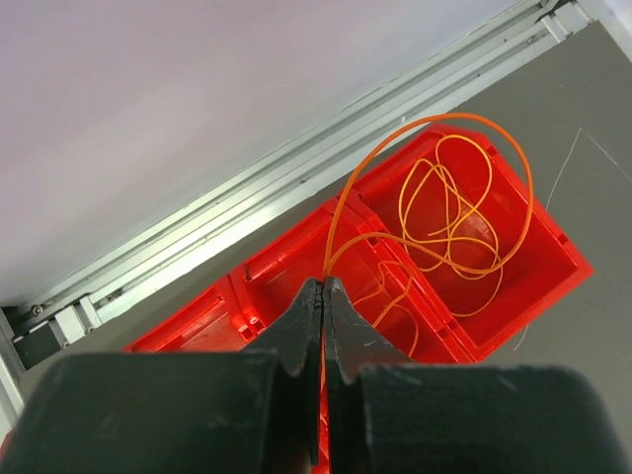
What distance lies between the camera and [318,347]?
3.28 inches

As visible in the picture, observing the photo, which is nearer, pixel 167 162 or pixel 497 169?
pixel 497 169

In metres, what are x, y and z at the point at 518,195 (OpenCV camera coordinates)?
(0.159, -0.034, 0.307)

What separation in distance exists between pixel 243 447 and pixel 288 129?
406 mm

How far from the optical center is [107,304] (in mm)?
401

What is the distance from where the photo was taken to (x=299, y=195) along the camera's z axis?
40.3 centimetres

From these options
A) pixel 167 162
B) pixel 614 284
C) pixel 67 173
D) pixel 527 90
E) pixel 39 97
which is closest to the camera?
pixel 39 97

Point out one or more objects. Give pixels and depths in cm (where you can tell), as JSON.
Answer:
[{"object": "orange cable", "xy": [444, 117]}, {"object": "red bin", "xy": [493, 331], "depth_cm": 30.3}]

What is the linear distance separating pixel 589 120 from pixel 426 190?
18.9cm

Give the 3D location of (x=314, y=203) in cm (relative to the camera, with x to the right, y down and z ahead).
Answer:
(-0.7, -3.4, 39.1)

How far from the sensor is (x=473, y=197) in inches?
14.60

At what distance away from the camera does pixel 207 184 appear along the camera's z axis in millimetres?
428

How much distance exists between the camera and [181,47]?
0.748 ft

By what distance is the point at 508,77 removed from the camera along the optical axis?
0.406m

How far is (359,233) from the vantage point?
307 mm

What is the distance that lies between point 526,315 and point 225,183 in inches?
12.79

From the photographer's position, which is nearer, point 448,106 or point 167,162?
point 167,162

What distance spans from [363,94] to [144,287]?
31.7 centimetres
